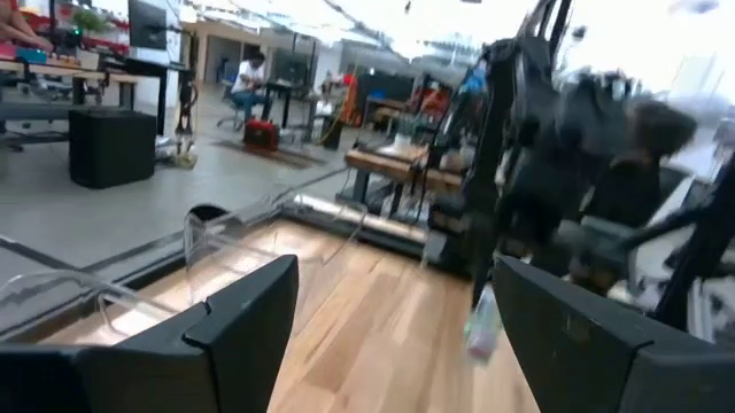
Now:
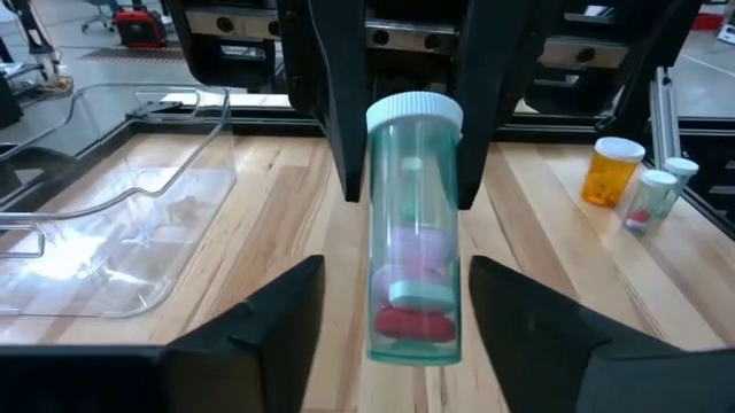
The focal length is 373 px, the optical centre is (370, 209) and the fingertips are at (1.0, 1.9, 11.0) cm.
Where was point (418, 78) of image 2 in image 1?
[525, 244]
